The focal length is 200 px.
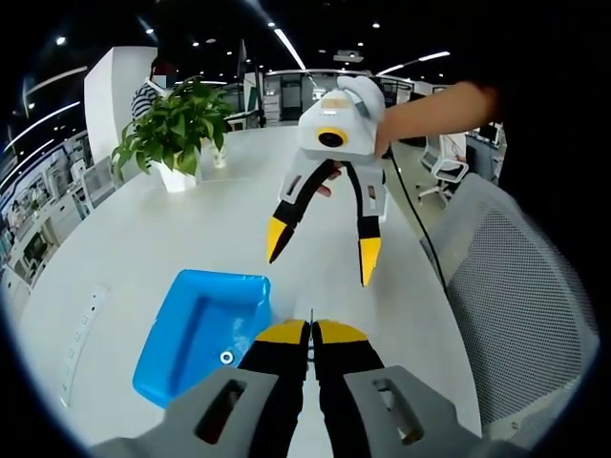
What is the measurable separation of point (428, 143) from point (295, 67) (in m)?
4.810

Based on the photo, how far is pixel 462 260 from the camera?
24.5 cm

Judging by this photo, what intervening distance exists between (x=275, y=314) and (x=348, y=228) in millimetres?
209

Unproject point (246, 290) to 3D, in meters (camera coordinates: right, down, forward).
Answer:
(-0.071, 0.071, 0.217)

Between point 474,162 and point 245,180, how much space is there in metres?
2.291

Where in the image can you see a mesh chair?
(516, 285)

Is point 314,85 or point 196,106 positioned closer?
point 196,106

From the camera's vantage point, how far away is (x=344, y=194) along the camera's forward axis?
0.479 meters

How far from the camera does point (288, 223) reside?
215mm

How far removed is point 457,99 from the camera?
19.0 centimetres

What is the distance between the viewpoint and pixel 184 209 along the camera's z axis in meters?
0.442

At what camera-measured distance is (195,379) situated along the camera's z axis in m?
0.146

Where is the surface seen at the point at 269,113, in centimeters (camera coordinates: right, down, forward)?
(-117.4, -349.7, 526.4)

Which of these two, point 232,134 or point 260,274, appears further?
point 232,134

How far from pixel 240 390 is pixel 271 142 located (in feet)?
3.590

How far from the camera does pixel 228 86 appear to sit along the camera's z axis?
3.961 metres

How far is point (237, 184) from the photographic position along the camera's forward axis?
0.547 metres

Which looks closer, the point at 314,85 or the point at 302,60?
the point at 302,60
